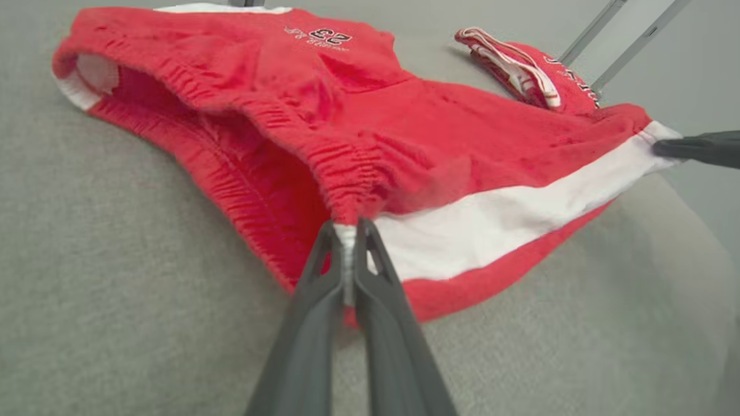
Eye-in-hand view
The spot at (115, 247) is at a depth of 0.14 m.
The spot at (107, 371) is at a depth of 0.12 m.
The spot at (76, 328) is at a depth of 0.12 m.
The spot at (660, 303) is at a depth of 0.30 m.
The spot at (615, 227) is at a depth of 0.33 m.
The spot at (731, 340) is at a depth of 0.32 m.
